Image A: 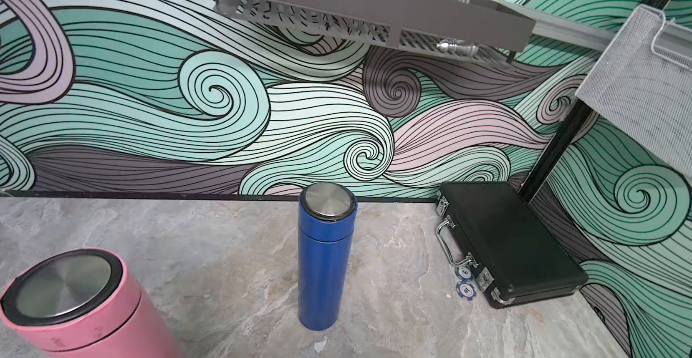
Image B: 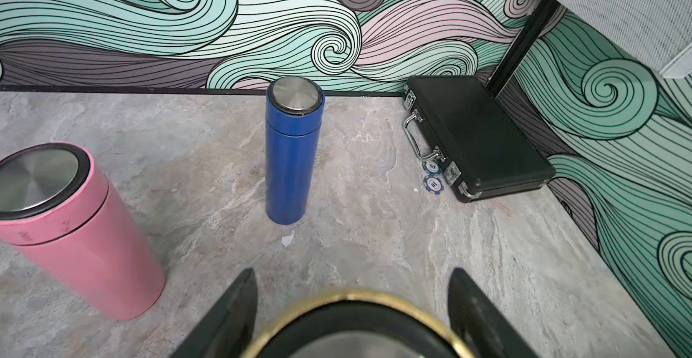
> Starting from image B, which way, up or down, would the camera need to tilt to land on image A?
up
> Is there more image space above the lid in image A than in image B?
yes
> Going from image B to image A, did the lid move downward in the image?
yes
